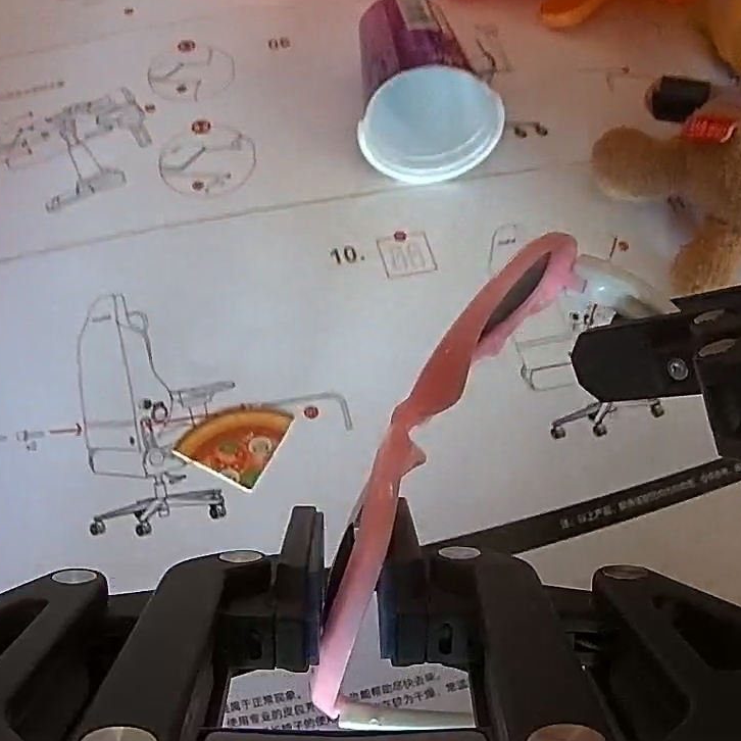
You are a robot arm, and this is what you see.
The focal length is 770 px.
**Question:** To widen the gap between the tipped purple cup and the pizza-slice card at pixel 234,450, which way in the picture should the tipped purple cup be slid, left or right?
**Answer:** right

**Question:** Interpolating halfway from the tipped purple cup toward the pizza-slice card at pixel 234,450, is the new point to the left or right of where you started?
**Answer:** left

